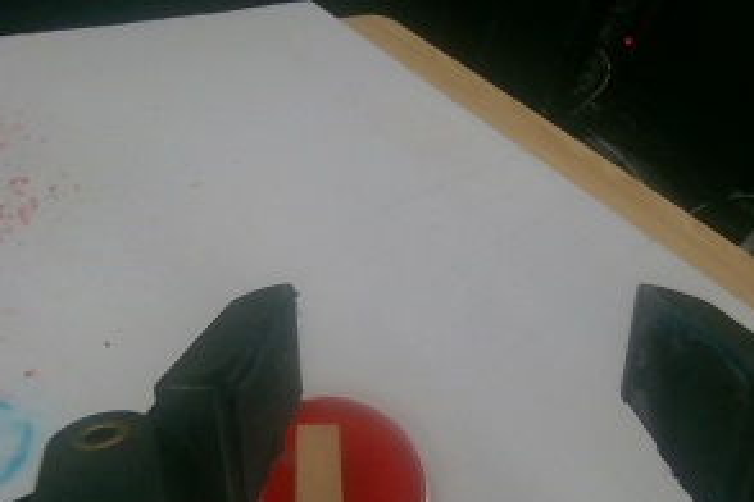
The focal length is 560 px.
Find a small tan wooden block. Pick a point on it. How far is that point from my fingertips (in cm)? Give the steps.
Where the fingertips would meet: at (463, 349), depth ≈ 11.2 cm
Small tan wooden block: at (319, 495), depth ≈ 18.2 cm
Ahead = object depth − fingertip depth = 18.2 − 11.2 = 7.0 cm
Right of the fingertips ≈ -4.1 cm
Down from the fingertips ≈ 5.3 cm
Distance = √(ahead² + right² + down²) = √(7.0² + (-4.1)² + 5.3²) = 9.7 cm
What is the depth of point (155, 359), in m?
0.24
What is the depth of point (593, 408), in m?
0.28
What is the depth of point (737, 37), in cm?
143.7
